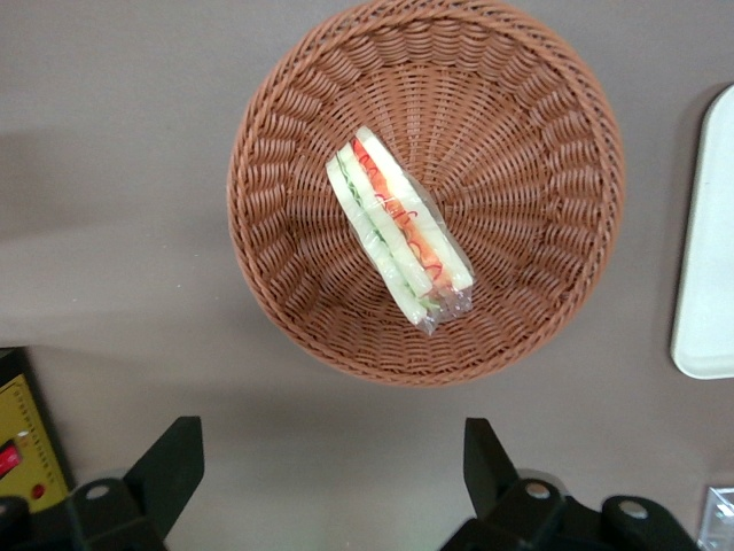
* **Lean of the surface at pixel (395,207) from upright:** 47 degrees
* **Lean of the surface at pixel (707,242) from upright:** 89 degrees
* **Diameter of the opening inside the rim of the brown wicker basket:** 27.3 centimetres
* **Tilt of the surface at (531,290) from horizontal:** 60 degrees
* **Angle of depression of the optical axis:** 71 degrees
